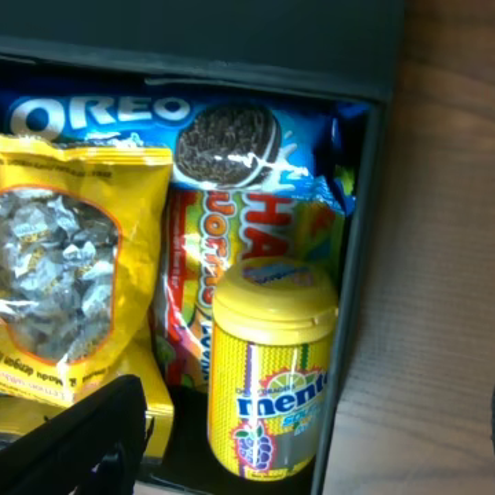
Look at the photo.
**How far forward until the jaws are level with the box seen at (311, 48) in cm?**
7.6 centimeters

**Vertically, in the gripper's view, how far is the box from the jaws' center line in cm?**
6.9 centimeters up

